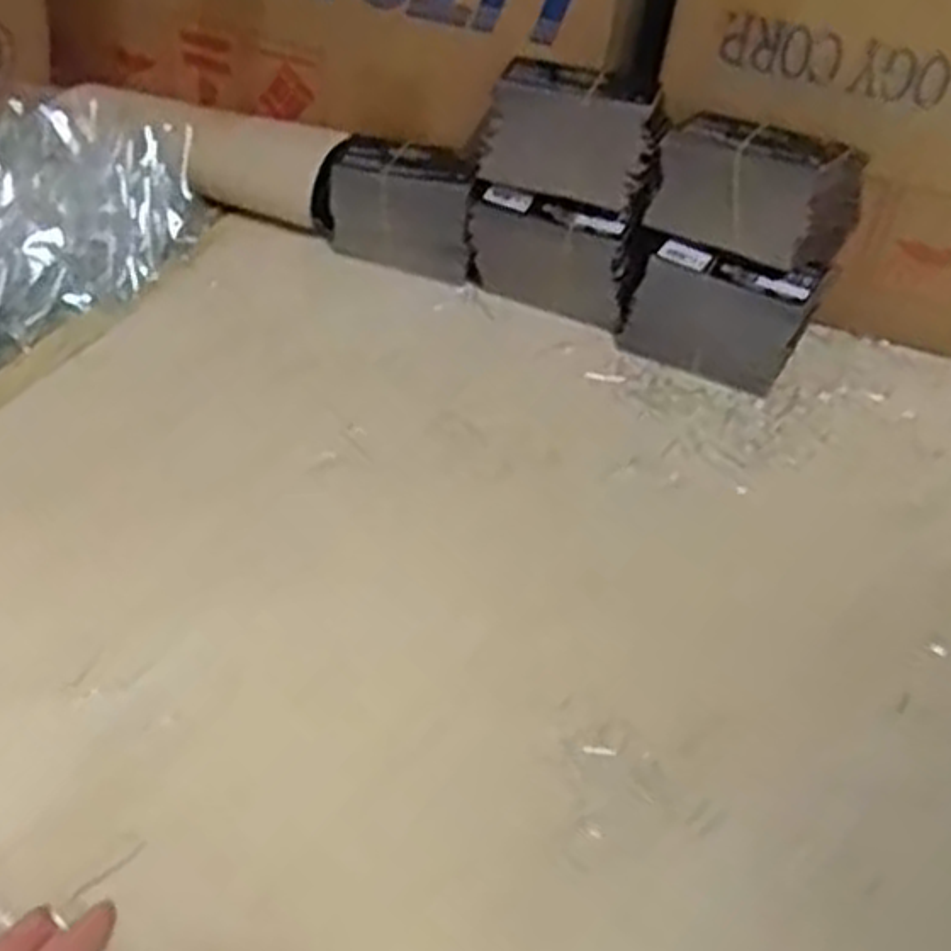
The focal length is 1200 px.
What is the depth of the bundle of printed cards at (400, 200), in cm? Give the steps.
Edge pixels: (312, 209), (467, 209)
True size ≈ 10.9 cm
Size in the image = 467 - 312 = 155 px
Distance = focal length · true size / size in the image = 1200 · 10.9 / 155 = 84.4 cm
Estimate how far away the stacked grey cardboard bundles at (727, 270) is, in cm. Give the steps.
Edge pixels: (778, 127), (713, 381)
True size ≈ 16.4 cm
Size in the image = √((778 - 713)² + (381 - 127)²) = 262 px
Distance = focal length · true size / size in the image = 1200 · 16.4 / 262 = 75.1 cm
